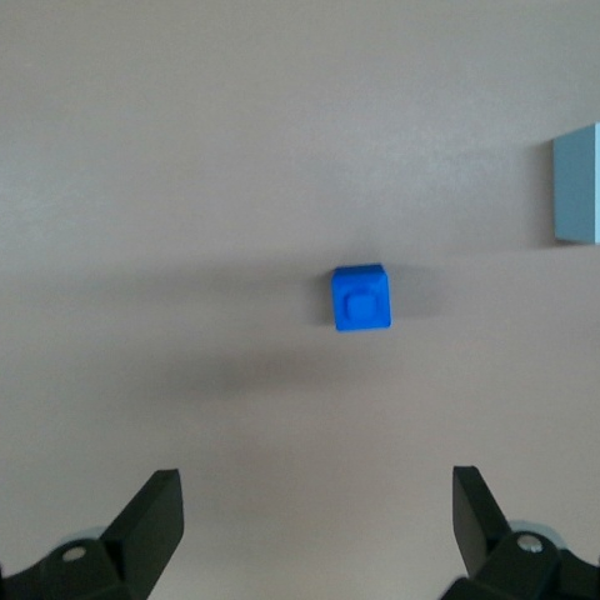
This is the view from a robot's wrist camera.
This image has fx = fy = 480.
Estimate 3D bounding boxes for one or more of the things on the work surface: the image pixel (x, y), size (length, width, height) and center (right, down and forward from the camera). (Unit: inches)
- blue cube: [360, 294]; [2.0, 1.8, 2.9]; [2.1, -0.2, 16.6] in

